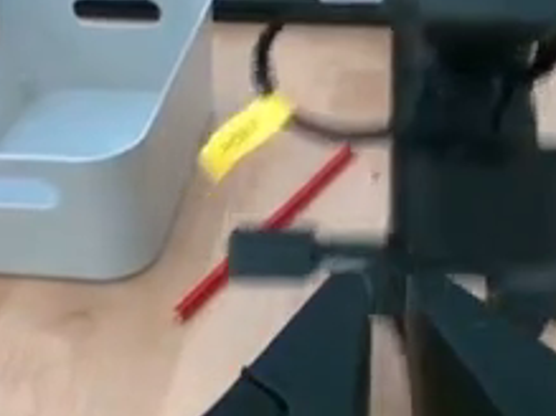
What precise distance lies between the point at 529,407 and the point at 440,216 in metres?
0.199

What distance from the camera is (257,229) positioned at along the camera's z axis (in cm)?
31.9

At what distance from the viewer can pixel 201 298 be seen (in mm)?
412

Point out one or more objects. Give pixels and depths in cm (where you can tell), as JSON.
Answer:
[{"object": "yellow scrap", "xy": [242, 135]}, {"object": "red pencil", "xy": [313, 186], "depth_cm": 47.6}]

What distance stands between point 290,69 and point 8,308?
266mm

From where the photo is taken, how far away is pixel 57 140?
52.2 centimetres

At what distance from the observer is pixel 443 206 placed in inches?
10.43

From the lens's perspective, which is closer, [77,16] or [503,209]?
[503,209]

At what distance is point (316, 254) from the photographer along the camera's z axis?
0.316 metres

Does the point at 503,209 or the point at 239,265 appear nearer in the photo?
the point at 503,209

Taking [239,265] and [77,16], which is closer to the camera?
[239,265]

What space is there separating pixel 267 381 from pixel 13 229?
35.2 centimetres

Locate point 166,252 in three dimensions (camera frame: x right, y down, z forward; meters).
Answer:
(-0.058, 0.023, 0.439)

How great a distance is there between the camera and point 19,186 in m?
0.404

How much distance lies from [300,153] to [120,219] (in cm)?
14.6

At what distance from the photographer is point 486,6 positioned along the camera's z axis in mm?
236

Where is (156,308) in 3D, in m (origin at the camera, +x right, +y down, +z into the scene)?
(-0.059, 0.049, 0.409)

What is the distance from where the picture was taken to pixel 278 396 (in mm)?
71
